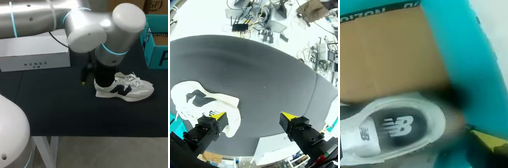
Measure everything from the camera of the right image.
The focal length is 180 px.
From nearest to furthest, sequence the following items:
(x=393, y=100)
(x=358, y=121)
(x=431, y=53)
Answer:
(x=358, y=121)
(x=393, y=100)
(x=431, y=53)

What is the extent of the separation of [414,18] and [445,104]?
184 millimetres

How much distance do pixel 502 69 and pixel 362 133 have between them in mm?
1304

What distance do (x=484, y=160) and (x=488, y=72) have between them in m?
0.155

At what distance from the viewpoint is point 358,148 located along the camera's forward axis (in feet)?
0.718

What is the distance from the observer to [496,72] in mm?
206

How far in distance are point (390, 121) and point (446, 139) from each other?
0.388 feet

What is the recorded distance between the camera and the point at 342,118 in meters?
0.222

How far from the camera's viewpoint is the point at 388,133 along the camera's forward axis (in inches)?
10.53

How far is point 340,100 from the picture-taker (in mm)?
302

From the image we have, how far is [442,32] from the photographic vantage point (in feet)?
1.020

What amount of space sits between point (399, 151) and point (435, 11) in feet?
0.791

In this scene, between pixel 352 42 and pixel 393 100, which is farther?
pixel 352 42

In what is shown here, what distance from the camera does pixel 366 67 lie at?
1.046ft

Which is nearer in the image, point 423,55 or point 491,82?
point 491,82

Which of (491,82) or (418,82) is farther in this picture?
(418,82)

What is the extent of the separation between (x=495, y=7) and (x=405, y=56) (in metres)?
1.385

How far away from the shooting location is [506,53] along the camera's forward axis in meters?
1.341

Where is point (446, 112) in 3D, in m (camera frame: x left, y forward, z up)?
(-0.044, 0.338, -0.055)

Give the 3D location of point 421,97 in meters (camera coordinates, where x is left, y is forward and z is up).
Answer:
(0.005, 0.334, -0.025)

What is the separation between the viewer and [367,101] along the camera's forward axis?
1.029ft

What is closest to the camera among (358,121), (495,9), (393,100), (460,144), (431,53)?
(358,121)

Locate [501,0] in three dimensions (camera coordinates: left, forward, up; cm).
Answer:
(-74.2, 141.6, 75.3)
